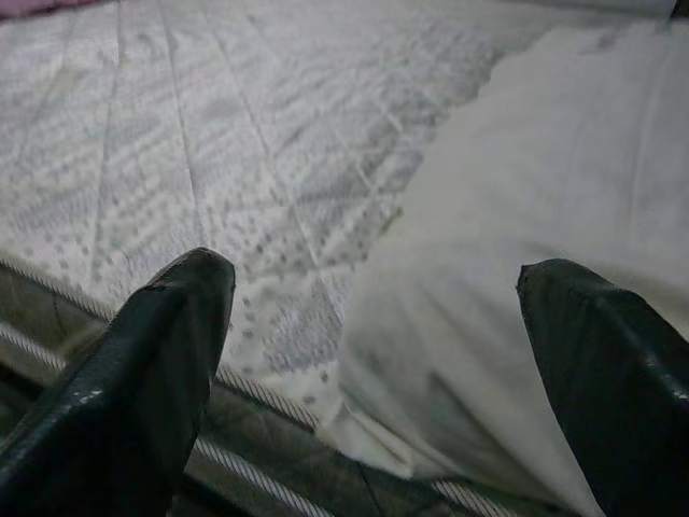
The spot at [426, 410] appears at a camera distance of 9.9 inches.
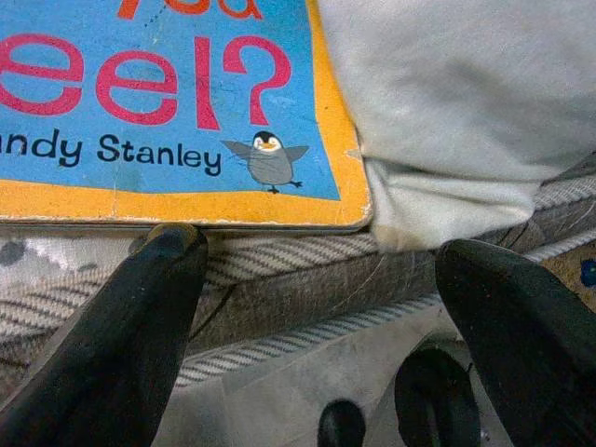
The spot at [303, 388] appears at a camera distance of 22.8 inches.
